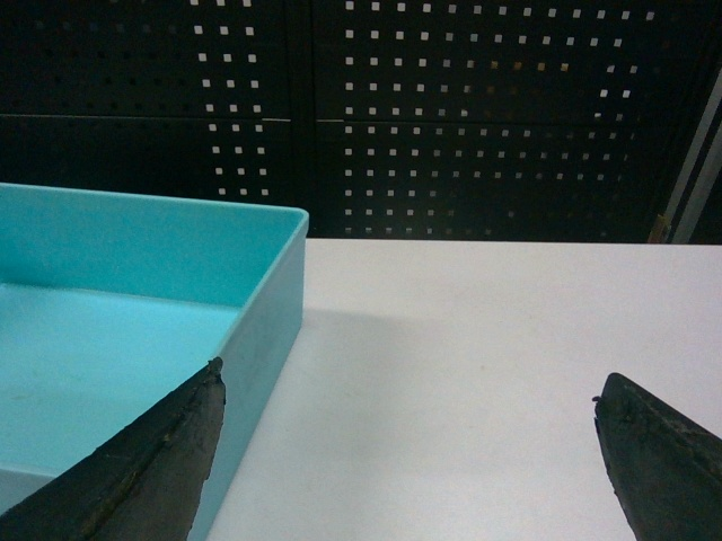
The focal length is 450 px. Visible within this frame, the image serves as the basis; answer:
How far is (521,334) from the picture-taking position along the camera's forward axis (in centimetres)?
39.5

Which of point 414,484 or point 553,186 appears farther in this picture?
point 553,186

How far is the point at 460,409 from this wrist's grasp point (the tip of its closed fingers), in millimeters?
242

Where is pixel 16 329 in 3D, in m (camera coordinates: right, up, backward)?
(-0.302, -0.042, -0.384)

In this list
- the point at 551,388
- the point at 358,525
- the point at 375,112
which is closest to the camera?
the point at 358,525

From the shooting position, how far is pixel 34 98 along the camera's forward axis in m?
0.704

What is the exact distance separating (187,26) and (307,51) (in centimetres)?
17.3

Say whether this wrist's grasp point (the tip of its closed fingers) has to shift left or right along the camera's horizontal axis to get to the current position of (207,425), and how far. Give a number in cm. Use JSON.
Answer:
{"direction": "left", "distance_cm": 4.1}

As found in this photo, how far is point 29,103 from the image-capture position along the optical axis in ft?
2.324

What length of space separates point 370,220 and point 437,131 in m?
0.191

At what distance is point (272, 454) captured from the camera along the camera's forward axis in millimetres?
290

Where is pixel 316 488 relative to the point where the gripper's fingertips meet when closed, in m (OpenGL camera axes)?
(-0.041, -0.103, -0.172)

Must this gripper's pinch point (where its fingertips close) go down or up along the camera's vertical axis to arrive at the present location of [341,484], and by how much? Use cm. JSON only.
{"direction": "down", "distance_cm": 10.2}

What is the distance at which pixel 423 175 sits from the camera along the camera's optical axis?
77.8 cm

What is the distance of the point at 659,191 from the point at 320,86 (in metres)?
0.632

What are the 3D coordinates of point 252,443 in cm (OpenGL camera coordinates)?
(-7.7, -10.7, -29.6)

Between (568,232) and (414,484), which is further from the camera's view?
(568,232)

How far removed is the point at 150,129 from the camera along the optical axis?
723 millimetres

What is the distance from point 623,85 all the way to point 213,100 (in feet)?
2.147

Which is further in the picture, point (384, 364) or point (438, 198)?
point (438, 198)

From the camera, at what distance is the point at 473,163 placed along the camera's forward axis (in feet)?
2.527

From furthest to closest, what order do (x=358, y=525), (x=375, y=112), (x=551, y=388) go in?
(x=375, y=112) → (x=551, y=388) → (x=358, y=525)

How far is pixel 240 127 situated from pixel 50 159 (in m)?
0.331

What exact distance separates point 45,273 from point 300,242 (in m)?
0.270

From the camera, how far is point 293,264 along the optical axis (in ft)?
1.064

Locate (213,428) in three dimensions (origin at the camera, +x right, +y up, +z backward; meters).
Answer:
(-0.032, -0.031, -0.093)

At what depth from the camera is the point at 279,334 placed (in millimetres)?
318
